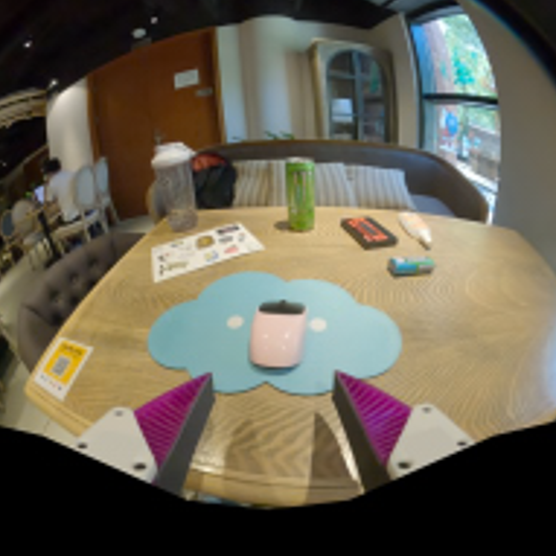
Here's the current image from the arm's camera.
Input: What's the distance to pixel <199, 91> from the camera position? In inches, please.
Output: 89.8 in.
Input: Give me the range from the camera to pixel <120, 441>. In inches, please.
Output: 2.6 in.
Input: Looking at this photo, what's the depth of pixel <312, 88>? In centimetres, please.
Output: 217.5 cm.
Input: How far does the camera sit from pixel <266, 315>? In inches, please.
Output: 11.0 in.
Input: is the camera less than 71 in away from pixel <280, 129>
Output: Nope.
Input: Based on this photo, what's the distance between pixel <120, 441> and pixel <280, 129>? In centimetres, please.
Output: 292.6 cm.
